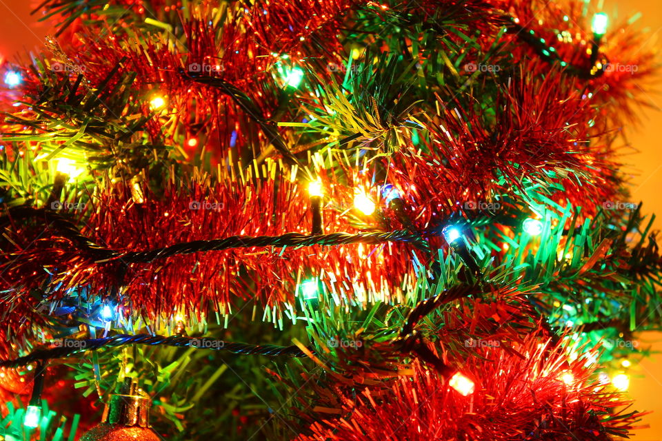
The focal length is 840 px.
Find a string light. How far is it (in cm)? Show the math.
Pixel: (35, 399)
Edge pixels: (30, 428), (41, 363)
Span in the image = √((41 - 30)² + (428 - 363)²) = 66 px
True span ≈ 2.8 cm
Depth = focal length × true span / span in the image = 840 × 2.8 / 66 = 35.6 cm
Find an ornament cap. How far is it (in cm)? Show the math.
Pixel: (128, 408)
Edge pixels: (103, 415), (151, 403)
Span in the image = √((151 - 103)² + (415 - 403)²) = 49 px
True span ≈ 2.1 cm
Depth = focal length × true span / span in the image = 840 × 2.1 / 49 = 36.0 cm
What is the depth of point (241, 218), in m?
0.356
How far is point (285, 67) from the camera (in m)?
0.395
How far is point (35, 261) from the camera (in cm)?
34.9
